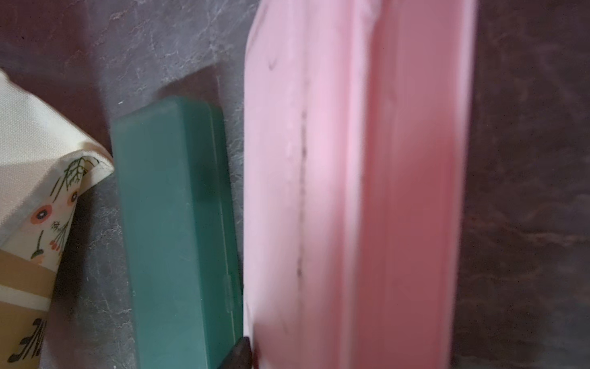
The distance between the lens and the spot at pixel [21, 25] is 328 mm.
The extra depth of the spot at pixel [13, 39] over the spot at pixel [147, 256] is 186 mm.
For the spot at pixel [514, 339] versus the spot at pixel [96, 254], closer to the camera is the spot at pixel [514, 339].
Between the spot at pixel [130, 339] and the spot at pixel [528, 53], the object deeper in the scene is the spot at pixel [130, 339].
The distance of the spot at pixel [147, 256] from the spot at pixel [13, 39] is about 357 mm.
